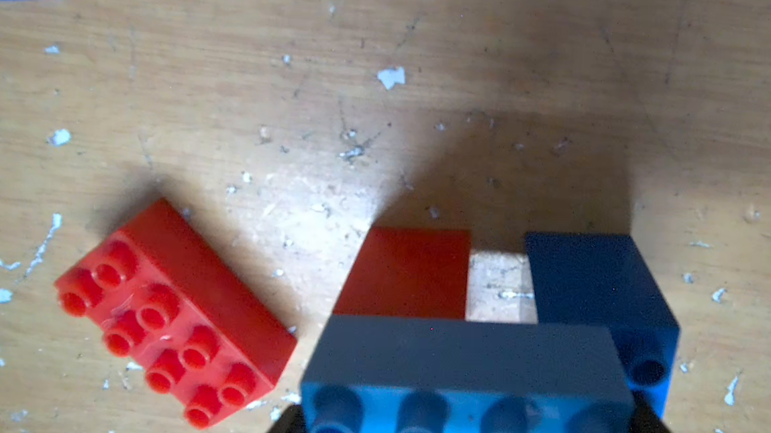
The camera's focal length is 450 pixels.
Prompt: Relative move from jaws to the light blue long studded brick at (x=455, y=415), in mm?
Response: 1 mm to the right, 18 mm up, 11 mm back

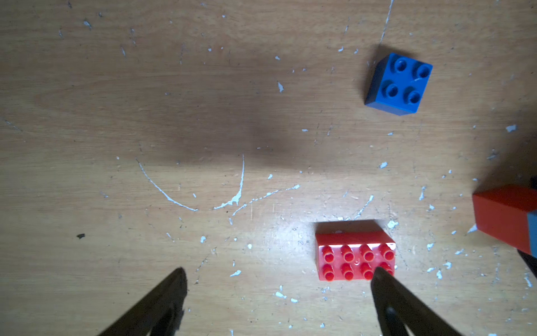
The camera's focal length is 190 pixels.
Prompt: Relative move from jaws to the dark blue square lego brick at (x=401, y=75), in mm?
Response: 92 mm to the right, 83 mm up, 85 mm forward

